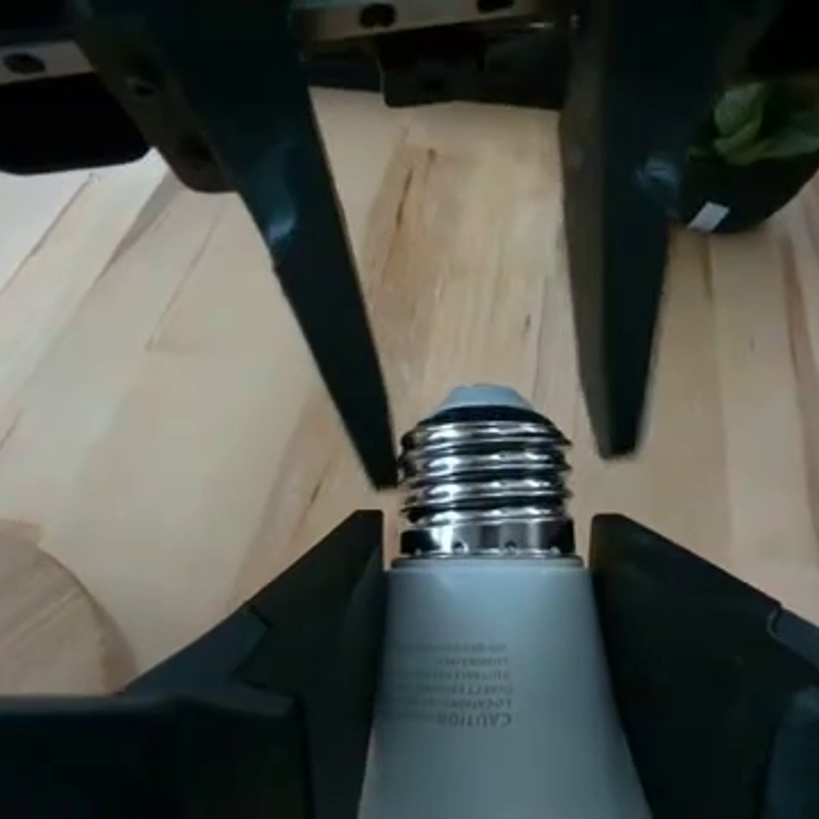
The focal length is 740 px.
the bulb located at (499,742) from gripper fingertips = 1.4 in.
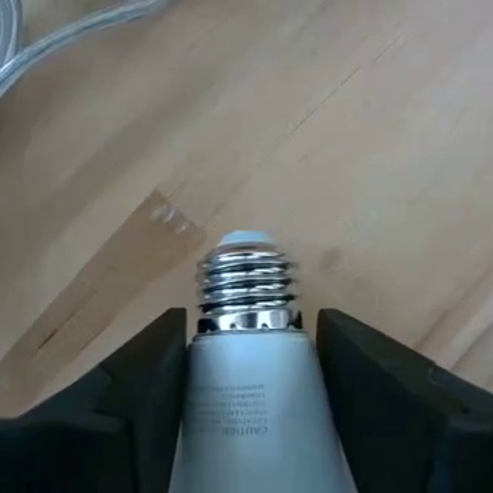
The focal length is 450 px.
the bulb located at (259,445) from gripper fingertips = 1.3 in.
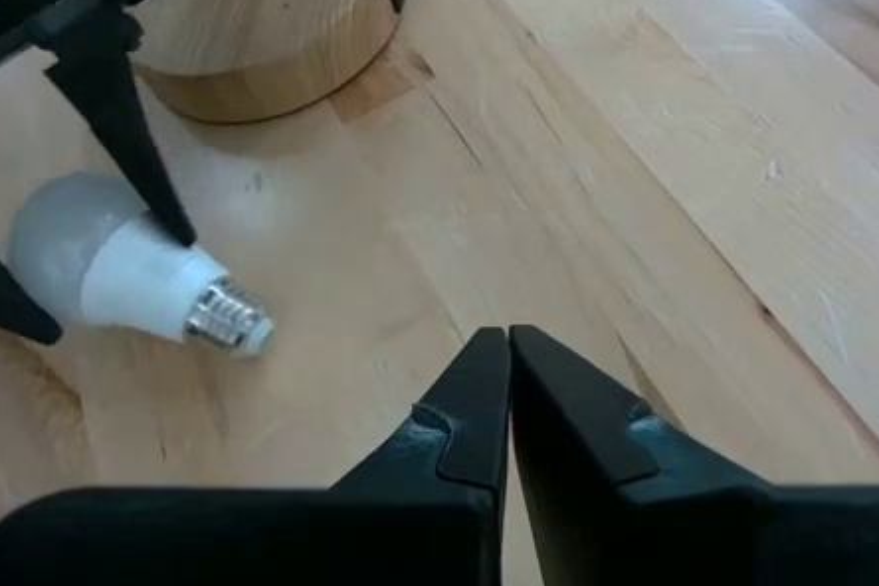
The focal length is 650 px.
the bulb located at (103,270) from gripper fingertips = 6.8 in.
